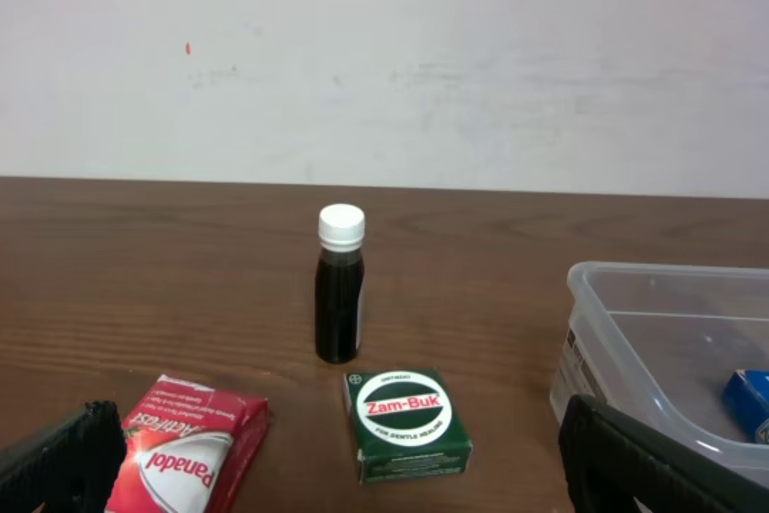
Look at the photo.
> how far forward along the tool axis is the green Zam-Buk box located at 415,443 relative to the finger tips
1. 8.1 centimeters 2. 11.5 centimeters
2
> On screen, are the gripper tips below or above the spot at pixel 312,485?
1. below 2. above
2
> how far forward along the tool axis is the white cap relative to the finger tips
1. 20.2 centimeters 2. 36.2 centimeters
1
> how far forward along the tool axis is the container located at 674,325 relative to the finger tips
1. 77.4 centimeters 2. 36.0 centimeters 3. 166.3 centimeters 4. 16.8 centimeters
4
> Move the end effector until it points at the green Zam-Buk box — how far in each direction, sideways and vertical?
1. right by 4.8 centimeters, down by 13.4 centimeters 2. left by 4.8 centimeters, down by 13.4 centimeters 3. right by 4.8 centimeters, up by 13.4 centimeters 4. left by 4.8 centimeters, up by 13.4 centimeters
1
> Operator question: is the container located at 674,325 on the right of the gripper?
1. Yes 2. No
1
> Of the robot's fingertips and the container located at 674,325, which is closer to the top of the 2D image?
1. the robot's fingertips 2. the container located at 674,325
2
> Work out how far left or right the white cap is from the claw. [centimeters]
Right by 0.8 centimeters
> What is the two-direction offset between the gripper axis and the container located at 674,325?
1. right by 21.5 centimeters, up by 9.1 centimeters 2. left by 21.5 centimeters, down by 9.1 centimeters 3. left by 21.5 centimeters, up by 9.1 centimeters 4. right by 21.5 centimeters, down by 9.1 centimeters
4
